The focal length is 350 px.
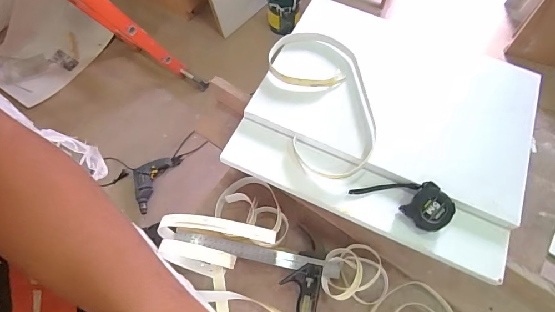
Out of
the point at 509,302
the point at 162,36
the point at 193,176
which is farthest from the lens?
the point at 162,36

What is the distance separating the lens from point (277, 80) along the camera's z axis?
2.182 ft

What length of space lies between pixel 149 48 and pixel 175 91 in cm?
26.1

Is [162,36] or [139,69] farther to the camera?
[162,36]

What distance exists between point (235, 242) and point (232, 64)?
1.683 metres

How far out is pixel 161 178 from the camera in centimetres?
151.2

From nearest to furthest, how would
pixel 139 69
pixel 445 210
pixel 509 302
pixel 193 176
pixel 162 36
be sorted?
pixel 445 210
pixel 509 302
pixel 193 176
pixel 139 69
pixel 162 36

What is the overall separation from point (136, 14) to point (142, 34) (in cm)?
92.4

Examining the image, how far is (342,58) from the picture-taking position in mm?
680

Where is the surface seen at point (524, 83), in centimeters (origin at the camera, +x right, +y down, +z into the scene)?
(45.8, -13.5, 64.9)

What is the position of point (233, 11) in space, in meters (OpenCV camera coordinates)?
(-0.253, -0.835, 2.025)

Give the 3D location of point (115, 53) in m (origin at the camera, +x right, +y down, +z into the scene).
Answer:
(-0.820, -0.519, 1.771)

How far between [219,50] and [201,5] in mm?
391

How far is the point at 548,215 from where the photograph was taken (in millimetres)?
690

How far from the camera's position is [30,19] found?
1758 millimetres

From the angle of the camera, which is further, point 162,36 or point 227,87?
point 162,36

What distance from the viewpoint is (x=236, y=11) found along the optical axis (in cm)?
201.7

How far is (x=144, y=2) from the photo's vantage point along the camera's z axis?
6.702ft

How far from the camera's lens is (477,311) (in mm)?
614

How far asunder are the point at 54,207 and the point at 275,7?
1.648 metres

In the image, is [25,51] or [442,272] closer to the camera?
[442,272]

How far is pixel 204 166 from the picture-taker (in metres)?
1.522

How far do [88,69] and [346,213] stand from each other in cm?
164.4
